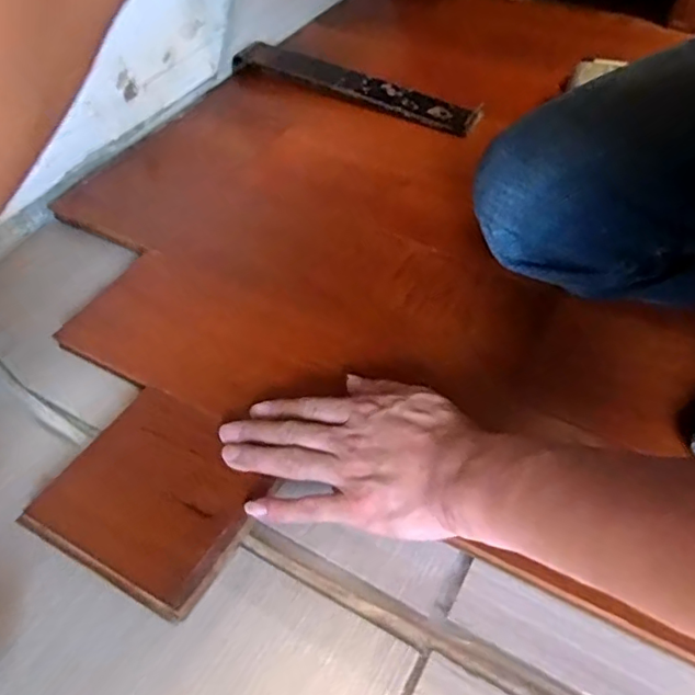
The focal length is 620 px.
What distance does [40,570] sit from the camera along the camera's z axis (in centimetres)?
39.3

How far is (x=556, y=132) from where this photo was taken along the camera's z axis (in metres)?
0.44

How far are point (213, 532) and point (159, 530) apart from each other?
0.118 feet

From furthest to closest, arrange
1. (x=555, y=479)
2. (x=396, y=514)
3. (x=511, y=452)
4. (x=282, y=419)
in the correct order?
(x=282, y=419)
(x=396, y=514)
(x=511, y=452)
(x=555, y=479)

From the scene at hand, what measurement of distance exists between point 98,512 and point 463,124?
56.4 cm

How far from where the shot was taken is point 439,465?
14.71 inches

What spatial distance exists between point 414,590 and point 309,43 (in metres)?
0.77

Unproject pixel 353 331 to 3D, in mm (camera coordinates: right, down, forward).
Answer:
(5, -13, 512)

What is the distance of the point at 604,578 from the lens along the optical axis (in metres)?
0.27

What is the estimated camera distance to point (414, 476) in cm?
37.9

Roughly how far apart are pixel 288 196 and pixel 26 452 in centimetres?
33.8

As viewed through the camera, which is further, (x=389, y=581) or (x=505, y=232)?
(x=505, y=232)

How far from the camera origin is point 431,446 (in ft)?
1.26

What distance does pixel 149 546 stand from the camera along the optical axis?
392 millimetres

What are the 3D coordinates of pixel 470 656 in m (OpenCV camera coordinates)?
(0.074, 0.185, 0.364)

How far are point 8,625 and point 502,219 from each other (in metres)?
0.44

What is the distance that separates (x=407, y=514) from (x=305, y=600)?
84mm

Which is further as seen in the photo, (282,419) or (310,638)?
(282,419)

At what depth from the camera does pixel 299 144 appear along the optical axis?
0.69 meters

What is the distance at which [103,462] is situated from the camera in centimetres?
43.5

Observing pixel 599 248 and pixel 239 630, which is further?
pixel 599 248

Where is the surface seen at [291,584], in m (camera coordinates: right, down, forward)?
(-0.036, 0.151, 0.388)

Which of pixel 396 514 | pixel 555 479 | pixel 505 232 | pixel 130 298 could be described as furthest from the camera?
pixel 130 298
